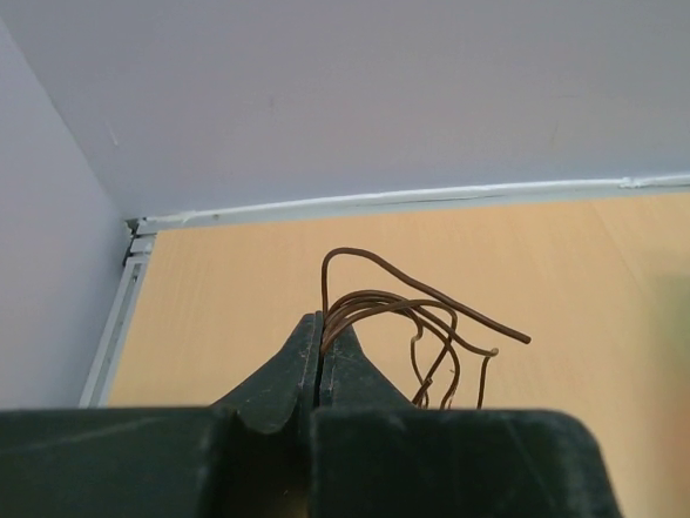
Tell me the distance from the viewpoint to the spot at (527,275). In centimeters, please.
It's roughly 45.9 cm from the lens.

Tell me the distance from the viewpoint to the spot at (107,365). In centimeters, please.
It's roughly 43.8 cm from the lens.

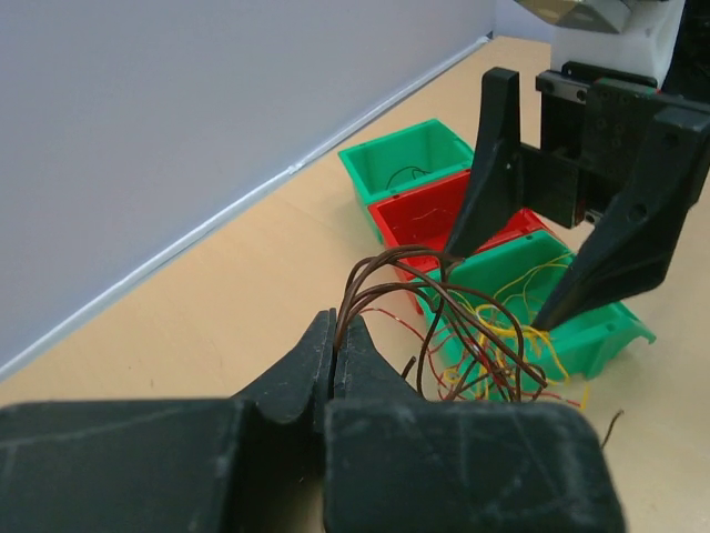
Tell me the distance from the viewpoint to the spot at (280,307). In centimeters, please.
It's roughly 51.0 cm from the lens.

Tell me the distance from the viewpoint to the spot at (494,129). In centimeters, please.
It's roughly 24.7 cm from the lens.

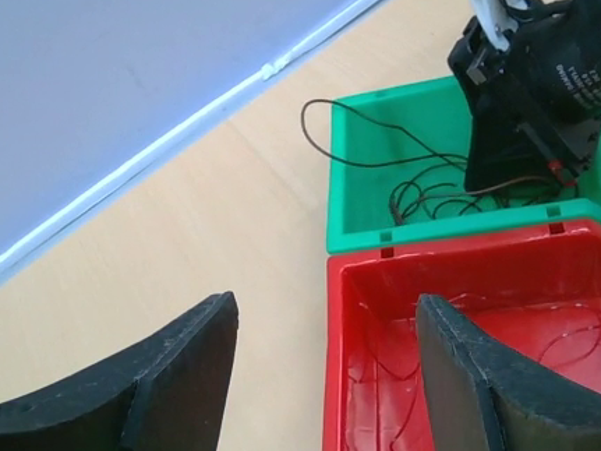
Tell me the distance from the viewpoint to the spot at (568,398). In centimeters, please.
It's roughly 7.3 cm from the lens.

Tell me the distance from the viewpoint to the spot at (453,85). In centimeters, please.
It's roughly 34.7 cm from the lens.

